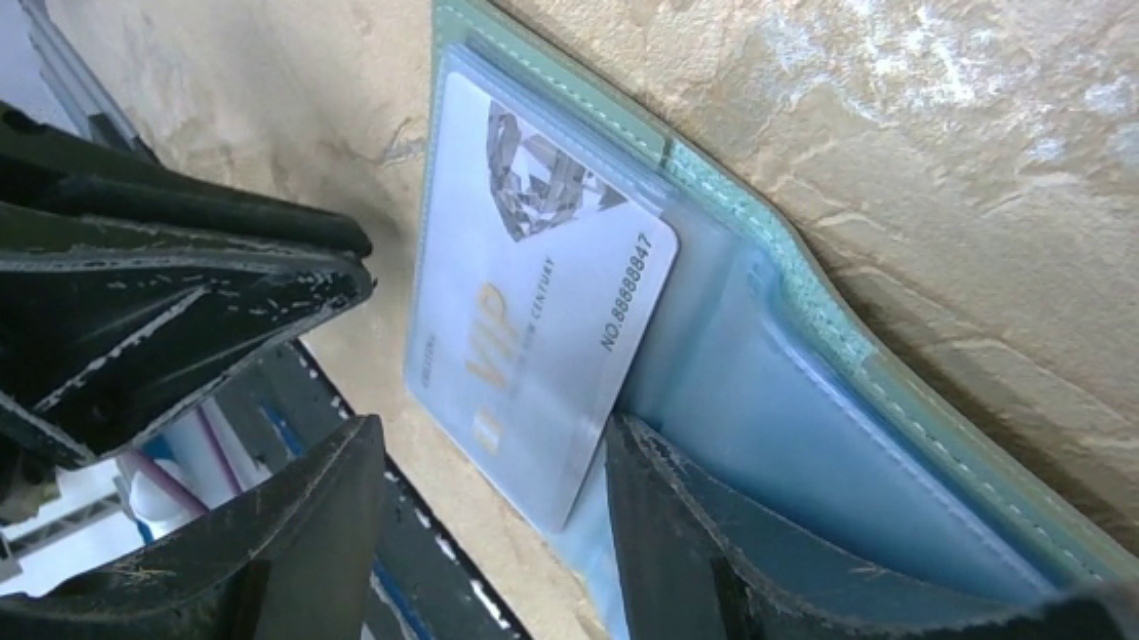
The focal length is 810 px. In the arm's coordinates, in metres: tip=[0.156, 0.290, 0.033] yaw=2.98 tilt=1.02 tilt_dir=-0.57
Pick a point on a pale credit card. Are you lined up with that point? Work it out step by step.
Pale credit card: at (544, 267)
Where the gripper would land if it went straight down: (555, 407)
Gap right in the image ~ -0.003 m
Gap up in the image ~ 0.029 m
Image right, in the arm's axes = (cos(yaw), sin(yaw)) = (cos(2.98), sin(2.98)) = (-0.987, 0.161)
Image up, in the arm's axes = (-sin(yaw), cos(yaw)) = (-0.161, -0.987)
Move = gap right * image right + gap up * image up = -0.003 * (-0.987, 0.161) + 0.029 * (-0.161, -0.987) = (-0.002, -0.029) m
Target = tip + move = (0.156, 0.290) + (-0.002, -0.029) = (0.154, 0.261) m
Length of the move = sqrt((-0.002)**2 + (-0.029)**2) = 0.029 m
Lined up (within 0.02 m)? 0.029 >= 0.02, so no
